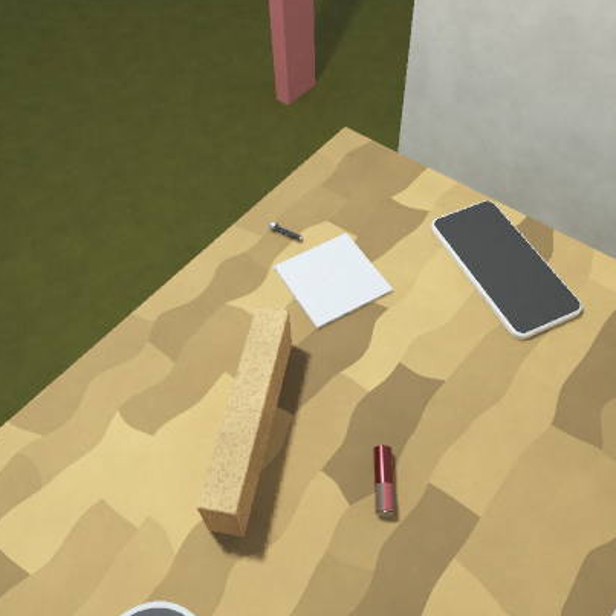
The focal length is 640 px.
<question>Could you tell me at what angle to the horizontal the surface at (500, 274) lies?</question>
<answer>Approx. 0 degrees.</answer>
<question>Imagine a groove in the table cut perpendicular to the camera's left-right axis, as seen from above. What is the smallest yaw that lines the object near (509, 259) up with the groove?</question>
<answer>Approx. 22 degrees.</answer>
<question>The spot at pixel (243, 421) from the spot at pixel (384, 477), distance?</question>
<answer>Approx. 0.11 m.</answer>
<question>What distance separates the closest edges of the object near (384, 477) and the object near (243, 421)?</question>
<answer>Approx. 0.08 m.</answer>
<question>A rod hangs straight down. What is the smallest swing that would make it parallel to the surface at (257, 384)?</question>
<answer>Approx. 90 degrees.</answer>
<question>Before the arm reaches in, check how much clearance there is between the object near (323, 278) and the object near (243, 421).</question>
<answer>Approx. 0.03 m.</answer>
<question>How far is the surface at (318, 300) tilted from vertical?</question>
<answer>Approx. 90 degrees.</answer>
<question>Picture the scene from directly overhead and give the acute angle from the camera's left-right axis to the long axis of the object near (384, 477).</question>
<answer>Approx. 89 degrees.</answer>
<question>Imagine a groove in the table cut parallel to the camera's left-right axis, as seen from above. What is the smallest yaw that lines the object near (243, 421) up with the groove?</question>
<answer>Approx. 79 degrees.</answer>
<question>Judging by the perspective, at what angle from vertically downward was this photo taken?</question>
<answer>Approx. 35 degrees.</answer>
